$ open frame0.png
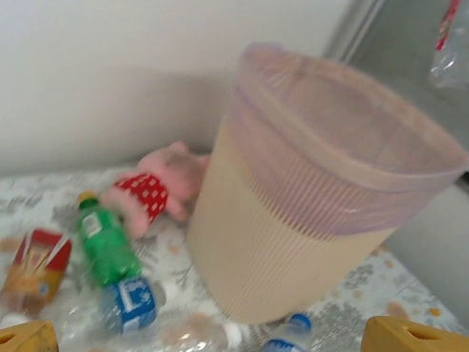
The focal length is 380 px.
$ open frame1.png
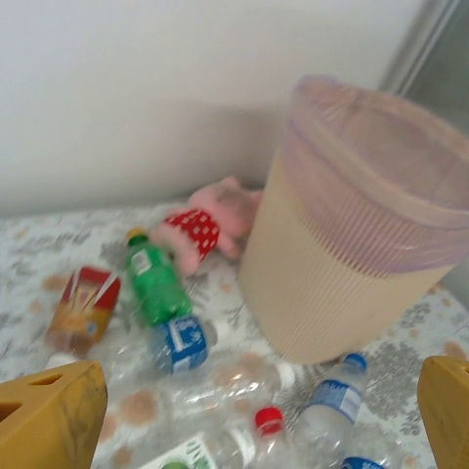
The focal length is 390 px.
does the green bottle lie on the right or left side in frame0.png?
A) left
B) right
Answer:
A
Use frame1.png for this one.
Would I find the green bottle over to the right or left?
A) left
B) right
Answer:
A
